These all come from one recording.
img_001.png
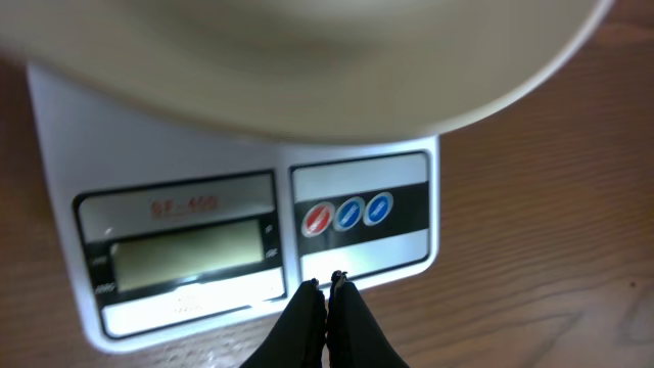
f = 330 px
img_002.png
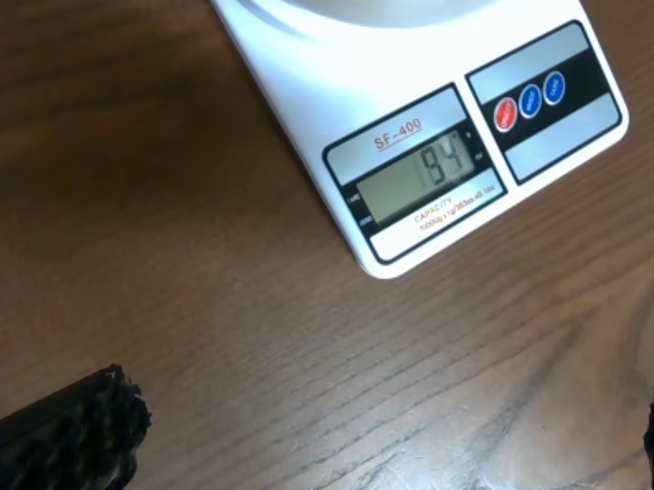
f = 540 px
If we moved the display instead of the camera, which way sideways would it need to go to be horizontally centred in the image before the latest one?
right
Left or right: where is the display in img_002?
right
